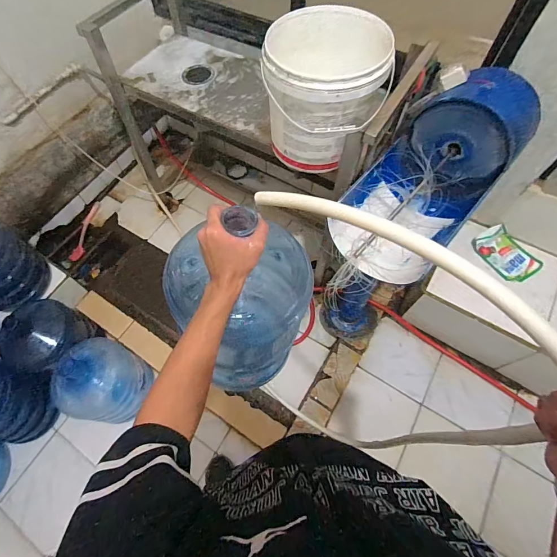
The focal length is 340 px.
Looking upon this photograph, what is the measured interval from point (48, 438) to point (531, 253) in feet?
6.556

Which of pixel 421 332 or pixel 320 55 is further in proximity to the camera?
pixel 421 332

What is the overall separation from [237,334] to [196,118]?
792mm

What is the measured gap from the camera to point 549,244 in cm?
133.3

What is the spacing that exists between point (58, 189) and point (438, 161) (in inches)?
64.52

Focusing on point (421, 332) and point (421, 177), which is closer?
point (421, 177)

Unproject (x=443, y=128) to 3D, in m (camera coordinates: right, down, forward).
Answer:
(0.465, -0.432, 0.997)

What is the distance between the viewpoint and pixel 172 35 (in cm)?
131.6

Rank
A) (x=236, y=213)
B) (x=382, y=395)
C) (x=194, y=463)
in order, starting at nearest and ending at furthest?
(x=236, y=213), (x=194, y=463), (x=382, y=395)

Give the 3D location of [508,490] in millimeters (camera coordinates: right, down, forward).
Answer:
(777, 724, 1292)

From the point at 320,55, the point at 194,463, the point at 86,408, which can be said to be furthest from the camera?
the point at 194,463

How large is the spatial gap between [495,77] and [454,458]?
1295mm

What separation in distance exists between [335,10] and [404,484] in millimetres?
990

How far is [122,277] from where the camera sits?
5.415 feet

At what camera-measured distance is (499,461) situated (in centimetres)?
130.7

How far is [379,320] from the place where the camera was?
5.014 ft

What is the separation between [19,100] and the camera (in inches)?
48.88

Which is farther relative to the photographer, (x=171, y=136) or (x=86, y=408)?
(x=171, y=136)

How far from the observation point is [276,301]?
0.800 m

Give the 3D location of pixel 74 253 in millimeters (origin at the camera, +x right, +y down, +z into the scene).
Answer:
(-1113, -138, 1738)

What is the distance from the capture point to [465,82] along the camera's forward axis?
93.9cm

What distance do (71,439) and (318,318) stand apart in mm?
1144

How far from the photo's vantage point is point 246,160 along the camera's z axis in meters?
1.861
